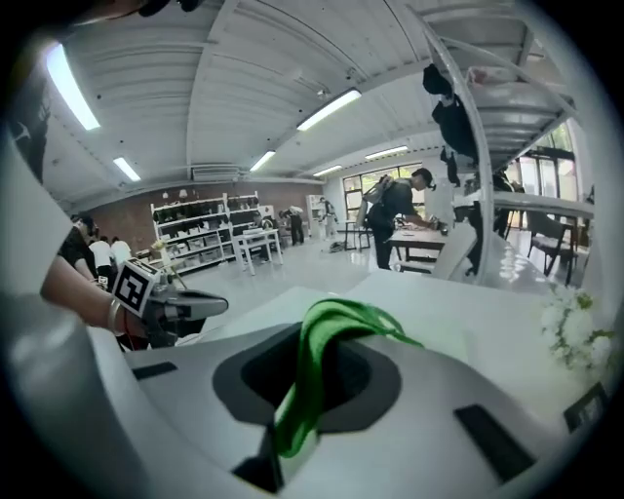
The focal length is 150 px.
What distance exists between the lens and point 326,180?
5337 millimetres

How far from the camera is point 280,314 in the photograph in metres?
0.248

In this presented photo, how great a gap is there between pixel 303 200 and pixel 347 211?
1846mm

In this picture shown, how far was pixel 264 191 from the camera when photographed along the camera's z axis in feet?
15.595

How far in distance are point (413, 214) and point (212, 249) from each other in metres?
4.621

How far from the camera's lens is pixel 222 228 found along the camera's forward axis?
378.1 centimetres

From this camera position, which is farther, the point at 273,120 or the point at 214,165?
the point at 214,165

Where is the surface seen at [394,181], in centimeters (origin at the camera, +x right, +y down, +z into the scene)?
(86.0, -76.9, 140.1)

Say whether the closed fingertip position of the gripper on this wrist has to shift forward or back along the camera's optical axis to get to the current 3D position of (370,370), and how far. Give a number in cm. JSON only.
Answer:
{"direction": "back", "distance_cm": 5.1}

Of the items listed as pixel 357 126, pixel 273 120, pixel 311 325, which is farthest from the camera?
pixel 357 126

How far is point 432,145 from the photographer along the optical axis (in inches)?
125.77

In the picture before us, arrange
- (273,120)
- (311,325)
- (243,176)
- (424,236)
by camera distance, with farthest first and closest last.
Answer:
(243,176) → (273,120) → (424,236) → (311,325)

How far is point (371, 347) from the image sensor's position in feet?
0.219

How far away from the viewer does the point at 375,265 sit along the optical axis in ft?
8.589

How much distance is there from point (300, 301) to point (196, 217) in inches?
176.50

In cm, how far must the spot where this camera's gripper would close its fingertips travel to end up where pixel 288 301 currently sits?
19.6

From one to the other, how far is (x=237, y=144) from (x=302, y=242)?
137.45 inches

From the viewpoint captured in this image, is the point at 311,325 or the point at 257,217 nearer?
the point at 311,325

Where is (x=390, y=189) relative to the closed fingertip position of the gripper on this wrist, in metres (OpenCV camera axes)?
(0.824, -0.736, 1.323)

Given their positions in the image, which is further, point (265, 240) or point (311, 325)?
point (265, 240)

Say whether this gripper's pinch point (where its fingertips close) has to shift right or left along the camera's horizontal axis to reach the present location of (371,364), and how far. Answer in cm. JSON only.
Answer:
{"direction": "right", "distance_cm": 3.3}

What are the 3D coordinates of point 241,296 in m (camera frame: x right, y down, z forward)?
(-1.137, 0.686, 2.057)

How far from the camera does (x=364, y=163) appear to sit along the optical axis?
478.4 cm

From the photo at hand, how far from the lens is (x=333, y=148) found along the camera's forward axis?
3.773 metres

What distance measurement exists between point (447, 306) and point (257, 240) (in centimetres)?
361.8

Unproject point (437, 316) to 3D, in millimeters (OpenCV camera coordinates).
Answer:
(250, 132, 236)

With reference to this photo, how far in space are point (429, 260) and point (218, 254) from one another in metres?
4.698
